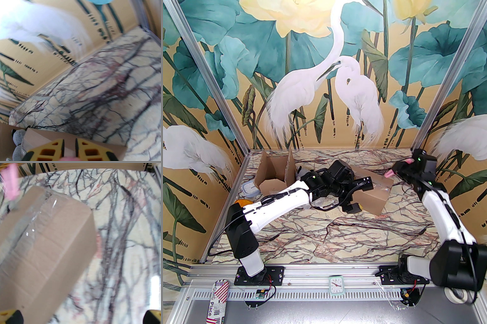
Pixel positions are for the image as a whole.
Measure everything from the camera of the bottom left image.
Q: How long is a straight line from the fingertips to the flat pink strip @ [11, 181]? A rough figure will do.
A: About 20 cm
